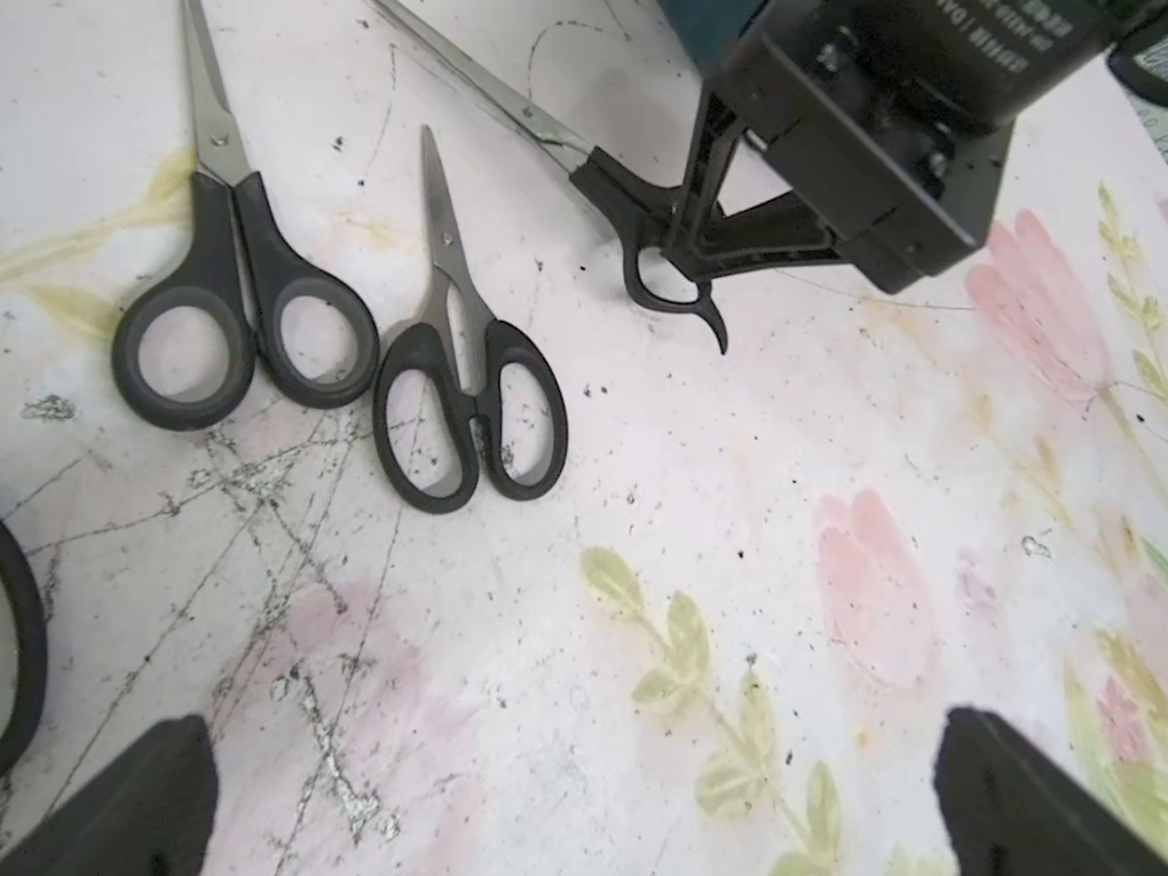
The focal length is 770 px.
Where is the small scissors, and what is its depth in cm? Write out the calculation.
Location: (425, 345)
Endpoints: (422, 129), (477, 468)
Apparent size = sqrt((477 - 422)**2 + (468 - 129)**2) = 343 px
Physical size ~ 10.6 cm
Distance from the camera = focal length * physical size / apparent size = 770 * 10.6 / 343 = 23.8 cm
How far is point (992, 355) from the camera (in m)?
0.367
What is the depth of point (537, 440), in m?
0.236
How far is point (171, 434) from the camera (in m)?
0.189
